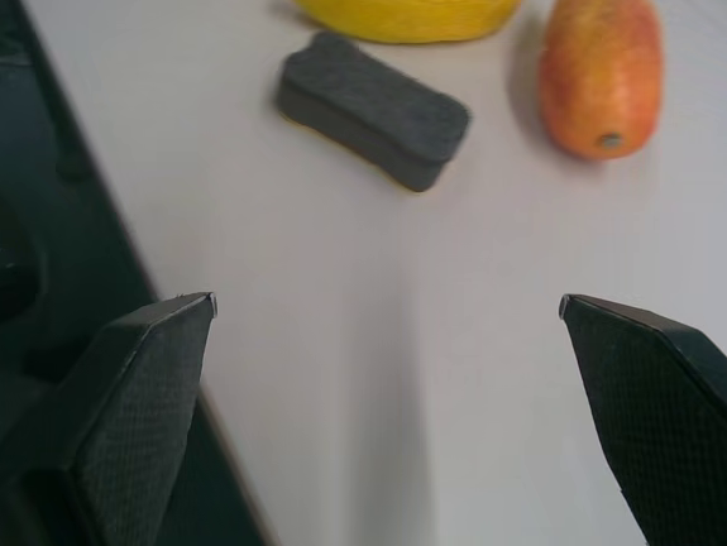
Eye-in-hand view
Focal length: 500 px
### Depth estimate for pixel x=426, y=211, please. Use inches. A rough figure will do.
9in.

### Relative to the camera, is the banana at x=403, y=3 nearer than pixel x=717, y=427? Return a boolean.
false

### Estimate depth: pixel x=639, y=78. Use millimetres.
Close to 210mm.

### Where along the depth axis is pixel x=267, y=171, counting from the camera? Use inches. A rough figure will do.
Somewhere near 8in.

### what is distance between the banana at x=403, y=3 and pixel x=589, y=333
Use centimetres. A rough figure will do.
Straight line: 19cm.

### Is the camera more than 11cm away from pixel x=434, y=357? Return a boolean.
true

